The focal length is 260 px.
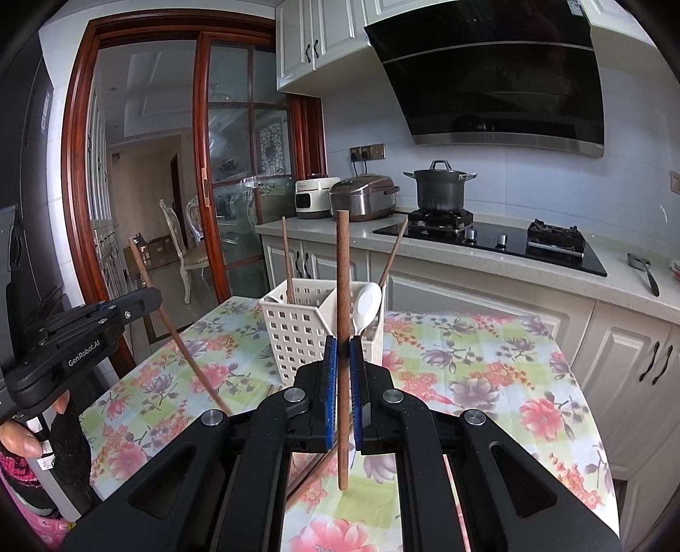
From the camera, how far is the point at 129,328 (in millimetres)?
1861

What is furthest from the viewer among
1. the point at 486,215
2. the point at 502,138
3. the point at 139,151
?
the point at 139,151

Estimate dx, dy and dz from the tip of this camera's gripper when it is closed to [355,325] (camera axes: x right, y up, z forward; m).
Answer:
(0.016, -0.020, 0.203)

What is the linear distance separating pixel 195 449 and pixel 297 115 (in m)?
1.901

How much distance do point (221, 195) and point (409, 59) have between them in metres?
1.218

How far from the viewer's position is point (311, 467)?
9.58 inches

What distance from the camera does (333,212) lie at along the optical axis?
4.084ft

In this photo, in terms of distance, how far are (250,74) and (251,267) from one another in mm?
1313

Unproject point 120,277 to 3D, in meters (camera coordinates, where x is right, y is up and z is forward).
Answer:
(-2.534, 0.033, 2.207)

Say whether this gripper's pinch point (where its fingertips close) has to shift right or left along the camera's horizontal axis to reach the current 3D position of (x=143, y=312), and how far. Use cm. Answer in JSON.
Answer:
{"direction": "left", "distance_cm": 15.3}

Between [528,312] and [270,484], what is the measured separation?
740mm

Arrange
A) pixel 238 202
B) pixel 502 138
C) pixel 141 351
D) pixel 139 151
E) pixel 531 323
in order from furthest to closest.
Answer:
pixel 139 151 → pixel 141 351 → pixel 238 202 → pixel 502 138 → pixel 531 323

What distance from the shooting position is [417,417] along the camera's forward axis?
66mm

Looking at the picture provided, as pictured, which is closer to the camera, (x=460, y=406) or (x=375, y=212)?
(x=460, y=406)

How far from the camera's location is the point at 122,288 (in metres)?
2.187

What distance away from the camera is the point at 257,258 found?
165.4 centimetres

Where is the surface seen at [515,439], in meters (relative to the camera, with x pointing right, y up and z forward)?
(0.220, -0.201, 0.232)

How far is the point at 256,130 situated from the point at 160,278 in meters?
3.201

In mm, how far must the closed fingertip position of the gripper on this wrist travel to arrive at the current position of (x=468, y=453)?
84

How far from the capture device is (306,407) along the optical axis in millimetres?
75

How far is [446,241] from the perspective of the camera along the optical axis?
29.86 inches

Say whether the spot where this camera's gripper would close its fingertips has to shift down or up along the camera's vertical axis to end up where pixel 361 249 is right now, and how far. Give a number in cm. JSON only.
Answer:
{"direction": "up", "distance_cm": 14.8}

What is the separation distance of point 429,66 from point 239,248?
1433mm

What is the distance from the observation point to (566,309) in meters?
0.484

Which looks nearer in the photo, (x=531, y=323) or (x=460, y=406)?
(x=460, y=406)

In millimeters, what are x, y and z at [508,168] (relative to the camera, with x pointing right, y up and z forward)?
(746, 500, 920)

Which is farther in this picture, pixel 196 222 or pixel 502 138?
pixel 196 222
